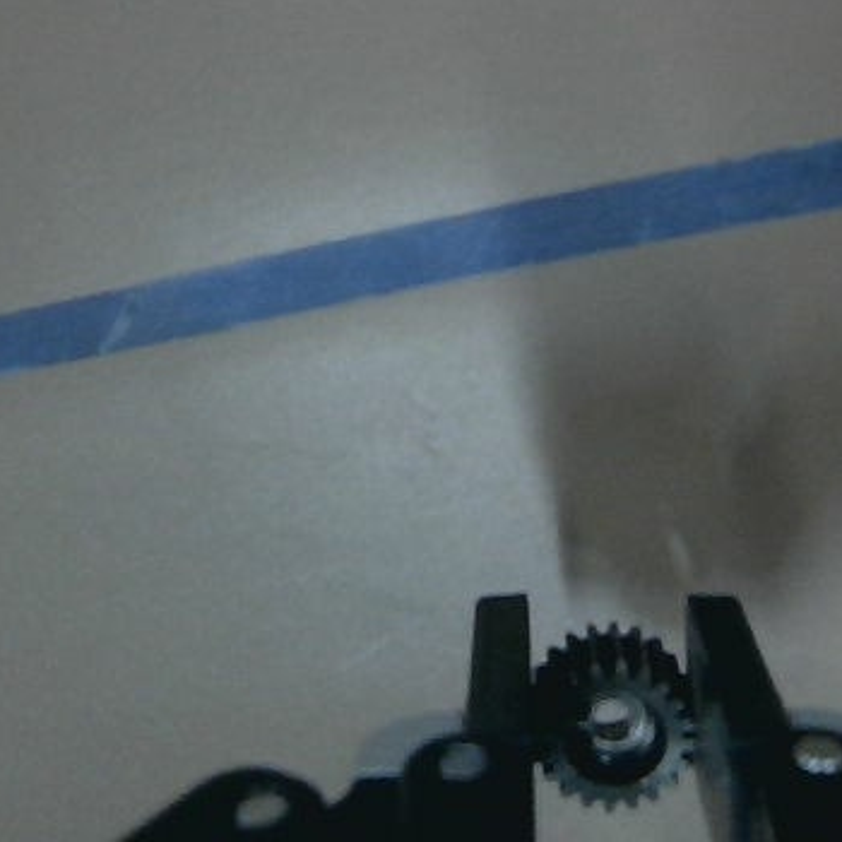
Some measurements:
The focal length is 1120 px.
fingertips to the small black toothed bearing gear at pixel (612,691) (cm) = 1.9
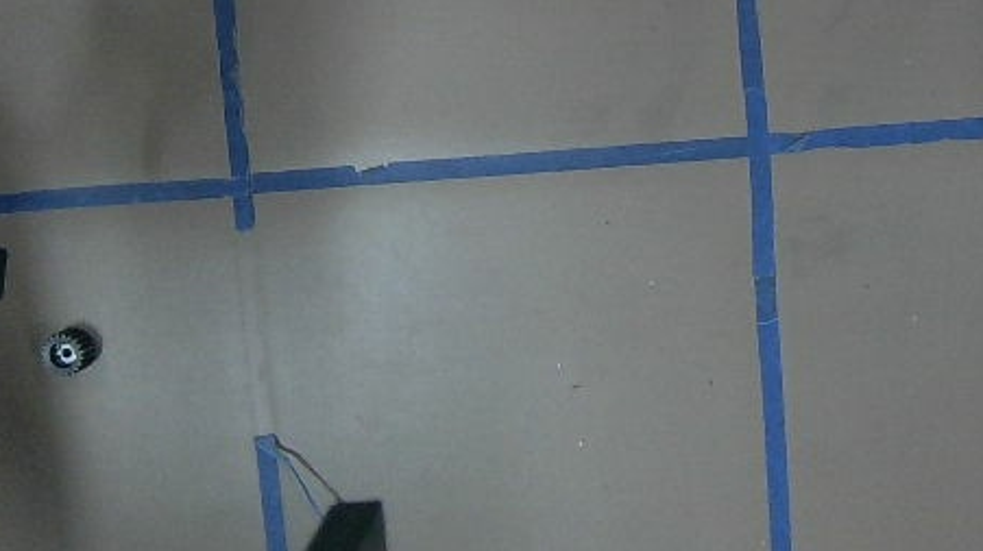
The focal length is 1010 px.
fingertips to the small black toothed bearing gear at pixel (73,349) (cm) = 42.2
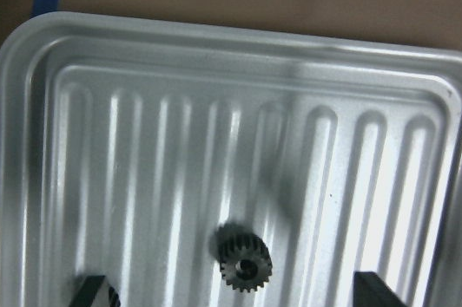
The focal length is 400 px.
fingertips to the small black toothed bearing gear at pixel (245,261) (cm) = 1.4
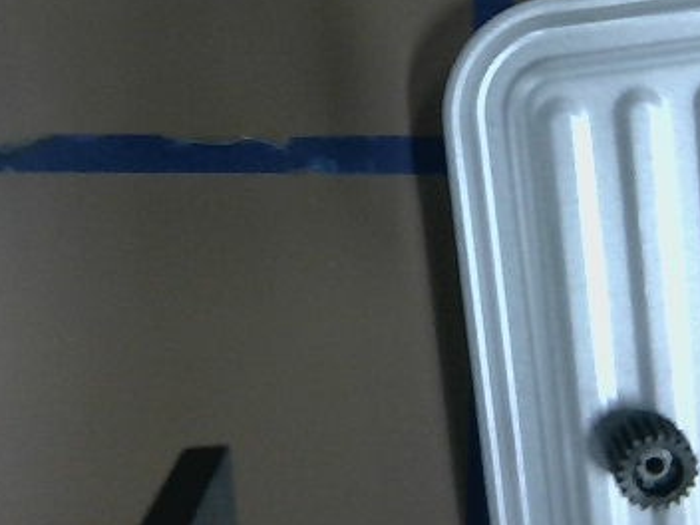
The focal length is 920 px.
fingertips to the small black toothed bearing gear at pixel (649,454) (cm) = 9.4
